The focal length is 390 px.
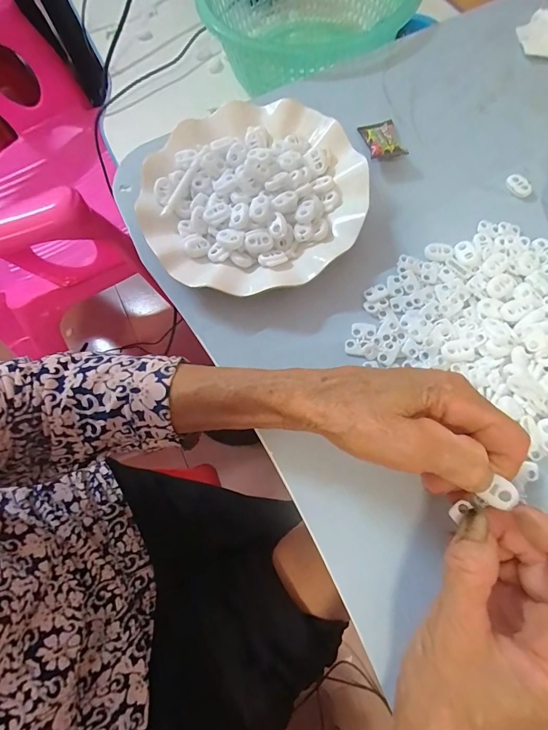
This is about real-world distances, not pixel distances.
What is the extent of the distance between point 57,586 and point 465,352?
0.346m

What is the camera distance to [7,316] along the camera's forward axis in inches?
30.10

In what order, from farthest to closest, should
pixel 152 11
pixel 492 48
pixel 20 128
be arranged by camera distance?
pixel 20 128, pixel 152 11, pixel 492 48

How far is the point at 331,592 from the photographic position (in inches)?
14.20

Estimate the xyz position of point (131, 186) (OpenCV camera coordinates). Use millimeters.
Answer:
(-129, -162, 354)

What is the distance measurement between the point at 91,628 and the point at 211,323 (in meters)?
0.267

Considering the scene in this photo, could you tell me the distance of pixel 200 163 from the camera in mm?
326

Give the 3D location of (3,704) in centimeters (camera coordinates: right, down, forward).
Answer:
(-14.9, 18.7, 21.5)

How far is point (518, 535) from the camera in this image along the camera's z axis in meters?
0.196

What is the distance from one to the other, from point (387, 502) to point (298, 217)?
0.217 metres

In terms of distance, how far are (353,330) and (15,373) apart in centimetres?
24.2

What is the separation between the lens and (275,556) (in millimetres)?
394

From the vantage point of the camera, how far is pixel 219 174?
323 millimetres

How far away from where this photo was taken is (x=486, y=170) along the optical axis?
13.40 inches

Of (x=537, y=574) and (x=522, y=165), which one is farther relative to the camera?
(x=522, y=165)

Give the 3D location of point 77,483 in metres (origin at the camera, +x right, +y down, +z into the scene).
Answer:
(-0.186, 0.113, 0.371)

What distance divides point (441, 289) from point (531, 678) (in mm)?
232

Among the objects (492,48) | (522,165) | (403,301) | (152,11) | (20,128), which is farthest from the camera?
(20,128)

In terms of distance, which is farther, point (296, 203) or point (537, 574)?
point (296, 203)

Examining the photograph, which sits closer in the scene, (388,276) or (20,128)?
(388,276)

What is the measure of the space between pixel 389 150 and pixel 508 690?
1.176 feet

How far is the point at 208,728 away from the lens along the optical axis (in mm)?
320

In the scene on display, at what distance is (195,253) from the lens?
308 mm
